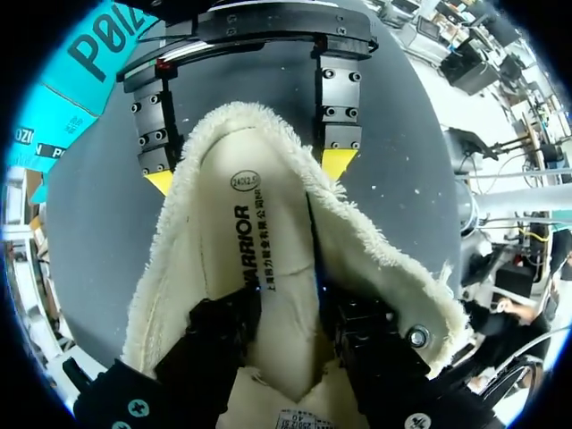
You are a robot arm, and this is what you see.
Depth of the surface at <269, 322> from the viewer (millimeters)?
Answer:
Around 97mm.
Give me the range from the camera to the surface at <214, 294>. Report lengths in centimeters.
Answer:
It's roughly 9.8cm from the lens.
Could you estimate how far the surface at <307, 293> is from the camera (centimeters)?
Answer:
Roughly 10.1cm.
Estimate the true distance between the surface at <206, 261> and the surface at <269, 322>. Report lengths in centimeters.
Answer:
Looks like 5.0cm.
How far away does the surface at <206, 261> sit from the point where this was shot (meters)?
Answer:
0.098m, roughly.
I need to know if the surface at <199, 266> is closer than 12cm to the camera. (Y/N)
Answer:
Y
